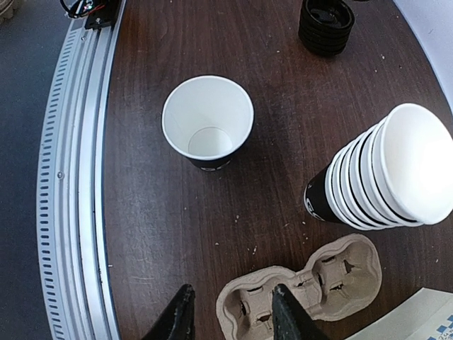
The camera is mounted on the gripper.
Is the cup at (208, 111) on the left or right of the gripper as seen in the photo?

left

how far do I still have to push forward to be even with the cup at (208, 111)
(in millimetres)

roughly 231 mm

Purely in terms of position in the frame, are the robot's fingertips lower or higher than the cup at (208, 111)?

lower

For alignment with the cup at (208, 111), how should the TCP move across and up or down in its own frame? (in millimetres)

left by 29 mm / up by 35 mm

